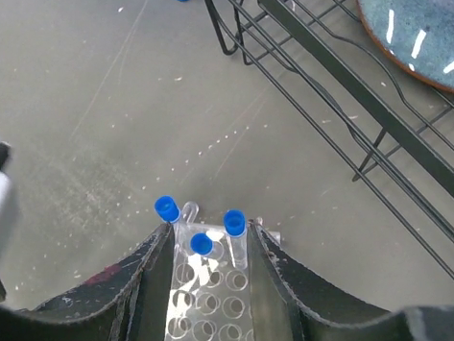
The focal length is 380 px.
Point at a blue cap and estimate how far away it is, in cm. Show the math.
Location: (233, 218)
Edges: (234, 210), (234, 236)
Span in the image = 236 - 210 = 26 px
Real span ≈ 1.6 cm
Depth = focal length · real span / span in the image = 380 · 1.6 / 26 = 23.4 cm
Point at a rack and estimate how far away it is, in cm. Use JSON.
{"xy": [425, 145], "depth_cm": 15.3}
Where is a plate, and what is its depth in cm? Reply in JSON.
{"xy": [444, 11], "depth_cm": 28.2}
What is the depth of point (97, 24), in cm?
39.8
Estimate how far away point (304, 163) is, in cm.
32.0
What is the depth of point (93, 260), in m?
0.323
